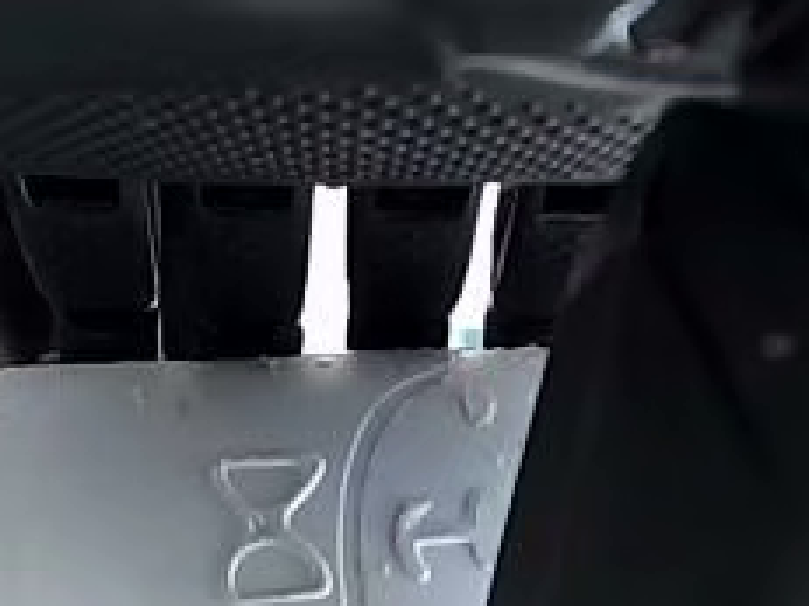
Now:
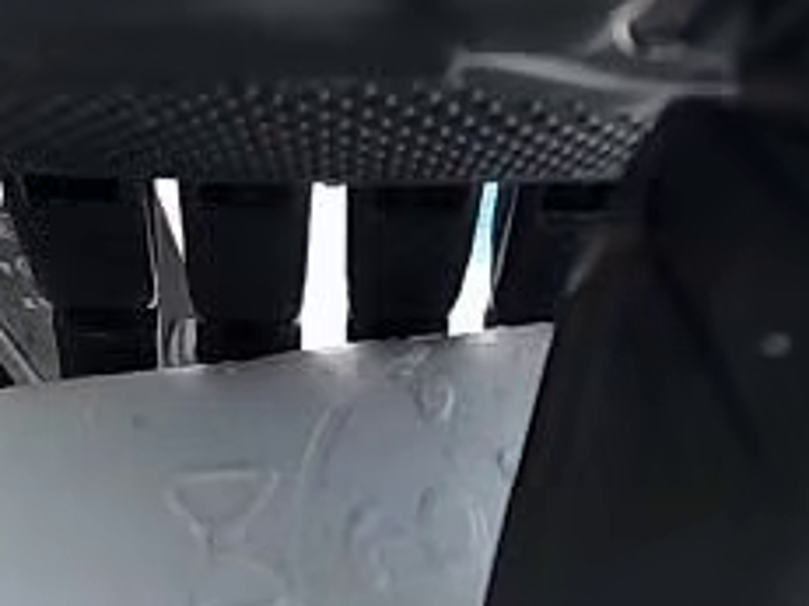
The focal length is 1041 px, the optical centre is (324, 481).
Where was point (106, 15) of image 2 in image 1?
on the gripper
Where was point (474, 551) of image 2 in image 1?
hidden
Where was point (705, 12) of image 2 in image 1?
on the gripper
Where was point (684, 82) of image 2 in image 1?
on the gripper
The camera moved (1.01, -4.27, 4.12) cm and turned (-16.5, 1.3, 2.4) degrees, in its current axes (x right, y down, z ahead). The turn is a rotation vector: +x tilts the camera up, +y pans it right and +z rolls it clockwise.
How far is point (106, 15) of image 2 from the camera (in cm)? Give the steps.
In image 1: it moves with the camera, so can't triangulate
Depth by eye ≈ 5.0 cm
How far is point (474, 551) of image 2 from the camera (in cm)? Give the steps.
In image 1: hidden, so can't triangulate
Depth by eye ≈ 9.9 cm
